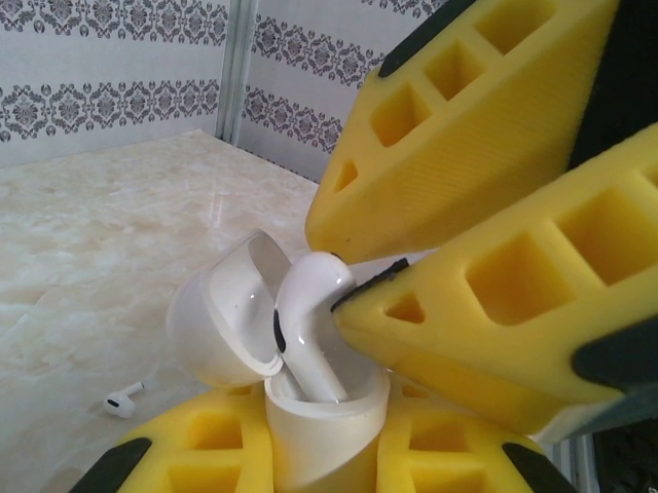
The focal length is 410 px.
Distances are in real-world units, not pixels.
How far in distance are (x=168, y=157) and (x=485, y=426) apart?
0.71m

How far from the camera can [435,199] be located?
8.1 cm

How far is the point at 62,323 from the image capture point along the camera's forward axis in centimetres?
34.8

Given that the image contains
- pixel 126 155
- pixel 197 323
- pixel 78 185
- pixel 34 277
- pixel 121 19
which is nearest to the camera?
pixel 197 323

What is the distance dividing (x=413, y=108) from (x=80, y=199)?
54.6 cm

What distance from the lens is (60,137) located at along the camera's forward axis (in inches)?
22.98

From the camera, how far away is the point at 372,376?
0.230ft

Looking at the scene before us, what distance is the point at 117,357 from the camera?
1.096ft

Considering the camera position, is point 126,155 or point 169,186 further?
point 126,155

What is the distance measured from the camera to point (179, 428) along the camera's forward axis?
65mm

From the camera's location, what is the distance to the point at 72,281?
0.39 metres

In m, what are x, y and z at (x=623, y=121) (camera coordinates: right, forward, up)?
(0.059, 0.078, 0.025)

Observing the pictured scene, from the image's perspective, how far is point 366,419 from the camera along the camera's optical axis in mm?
62

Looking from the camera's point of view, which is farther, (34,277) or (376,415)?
(34,277)

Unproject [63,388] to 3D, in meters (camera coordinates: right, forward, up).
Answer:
(-0.194, 0.299, -0.104)

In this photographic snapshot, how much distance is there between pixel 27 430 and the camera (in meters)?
0.27

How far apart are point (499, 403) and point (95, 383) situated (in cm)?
33.4

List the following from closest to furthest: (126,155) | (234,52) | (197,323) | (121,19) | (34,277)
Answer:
(197,323) → (34,277) → (121,19) → (126,155) → (234,52)

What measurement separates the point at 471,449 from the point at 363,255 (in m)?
0.04

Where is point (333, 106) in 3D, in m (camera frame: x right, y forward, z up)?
(0.022, 0.766, 0.273)

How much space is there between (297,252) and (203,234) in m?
0.12

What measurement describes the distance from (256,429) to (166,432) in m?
0.01

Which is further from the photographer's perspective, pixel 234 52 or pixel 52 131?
pixel 234 52
